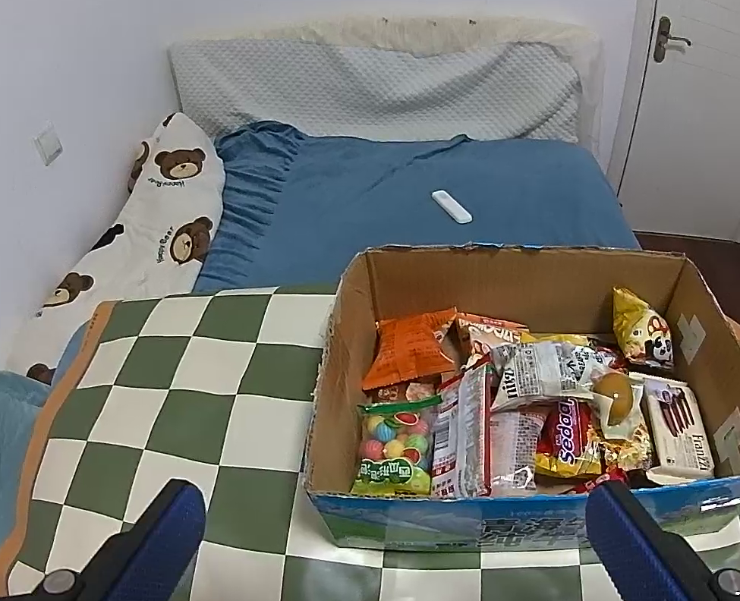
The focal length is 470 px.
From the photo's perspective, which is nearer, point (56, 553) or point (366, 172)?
point (56, 553)

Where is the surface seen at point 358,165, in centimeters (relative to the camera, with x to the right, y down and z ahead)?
(-3.9, -43.0, 144.5)

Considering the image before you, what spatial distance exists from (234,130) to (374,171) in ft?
1.95

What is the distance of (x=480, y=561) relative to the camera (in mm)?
306

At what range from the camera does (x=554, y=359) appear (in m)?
0.34

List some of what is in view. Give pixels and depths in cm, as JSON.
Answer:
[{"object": "snack-filled brown cardboard box", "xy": [730, 353], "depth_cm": 30.3}]

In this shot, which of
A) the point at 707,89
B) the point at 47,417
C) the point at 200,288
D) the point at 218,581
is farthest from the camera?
the point at 707,89

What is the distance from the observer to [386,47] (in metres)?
1.42

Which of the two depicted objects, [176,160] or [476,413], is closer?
[476,413]

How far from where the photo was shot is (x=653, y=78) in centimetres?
139.1

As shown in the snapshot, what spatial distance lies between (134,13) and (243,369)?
56.40 inches

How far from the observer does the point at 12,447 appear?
68.7 cm

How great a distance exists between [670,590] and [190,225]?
1296mm

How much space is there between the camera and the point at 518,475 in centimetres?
31.3

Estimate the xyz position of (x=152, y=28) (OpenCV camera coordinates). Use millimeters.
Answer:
(-767, -973, 1312)

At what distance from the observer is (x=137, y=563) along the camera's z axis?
0.216ft

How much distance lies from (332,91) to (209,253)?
2.428 ft

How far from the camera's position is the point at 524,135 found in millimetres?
1538
